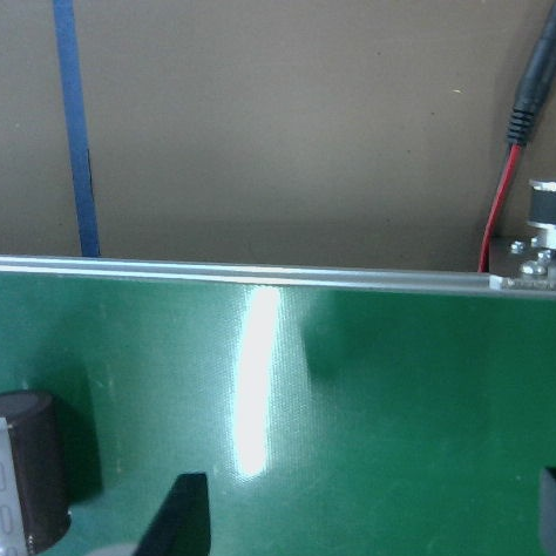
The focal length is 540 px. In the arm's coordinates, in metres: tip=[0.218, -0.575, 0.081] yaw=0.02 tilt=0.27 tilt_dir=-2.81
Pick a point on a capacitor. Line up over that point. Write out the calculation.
Capacitor: pixel (7, 433)
Where the gripper would land: (376, 465)
Gap right in the picture ≈ -0.120 m
Gap up in the picture ≈ 0.007 m
Picture right, in the arm's axes = (cos(yaw), sin(yaw)) = (cos(0.02), sin(0.02)) = (1.000, 0.020)
Picture up, in the arm's axes = (-sin(yaw), cos(yaw)) = (-0.020, 1.000)
Move = gap right * picture right + gap up * picture up = -0.120 * (1.000, 0.020) + 0.007 * (-0.020, 1.000) = (-0.120, 0.005) m
Target = tip + move = (0.218, -0.575) + (-0.120, 0.005) = (0.098, -0.570) m
Length of the move = sqrt((-0.120)^2 + 0.005^2) = 0.120 m
Already lined up (within 0.02 m)? 0.120 >= 0.02, so no
